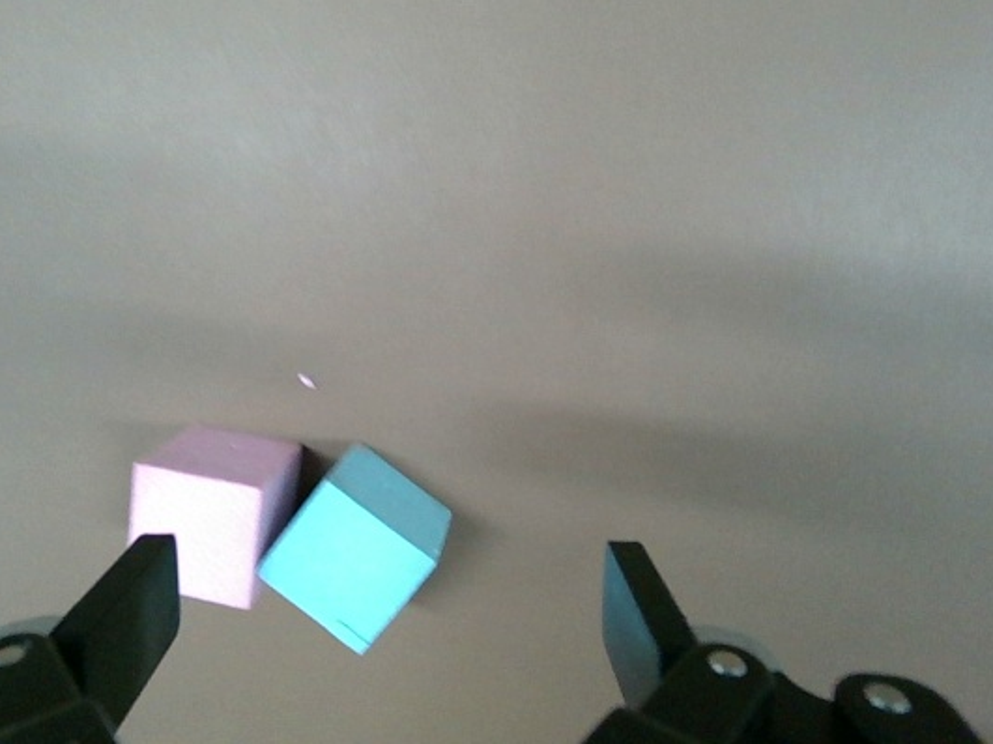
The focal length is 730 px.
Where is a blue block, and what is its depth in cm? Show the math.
Location: (356, 544)
Opposite edges: (307, 615), (411, 481)
Size in pixels = sqrt((411 - 307)^2 + (615 - 481)^2) = 170 px
True size ≈ 7.9 cm
Distance = focal length * true size / size in pixels = 730 * 7.9 / 170 = 33.9 cm
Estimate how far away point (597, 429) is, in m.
0.36
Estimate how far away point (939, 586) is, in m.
0.35
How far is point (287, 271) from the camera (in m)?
0.37
